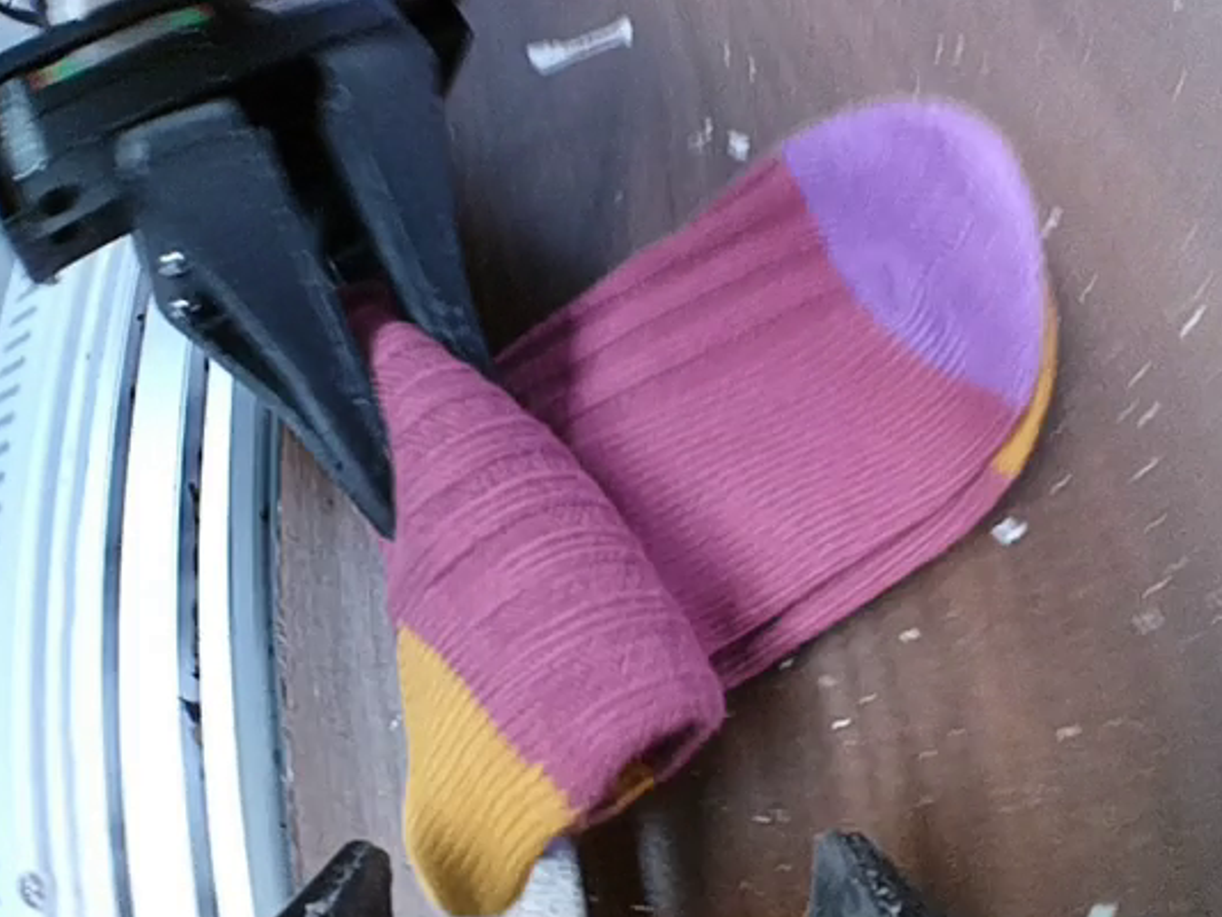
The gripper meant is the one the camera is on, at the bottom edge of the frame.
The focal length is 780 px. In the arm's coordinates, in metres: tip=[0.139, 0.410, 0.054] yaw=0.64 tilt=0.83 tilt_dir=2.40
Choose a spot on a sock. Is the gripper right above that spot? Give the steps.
Sock: pixel (787, 406)
Spot straight below the gripper: (650, 854)
Offset right in the image ≈ 0.031 m
Offset up in the image ≈ 0.077 m
Image right, in the arm's axes = (cos(yaw), sin(yaw)) = (cos(0.64), sin(0.64)) = (0.802, 0.597)
Image up, in the arm's axes = (-sin(yaw), cos(yaw)) = (-0.597, 0.802)
Move = offset right × image right + offset up × image up = 0.031 × (0.802, 0.597) + 0.077 × (-0.597, 0.802) = (-0.021, 0.080) m
Goal = tip + move = (0.139, 0.410) + (-0.021, 0.080) = (0.118, 0.490) m
Distance to move = √((-0.021)² + 0.080²) = 0.083 m
Lined up (within 0.02 m)? 0.083 ≥ 0.02, so no
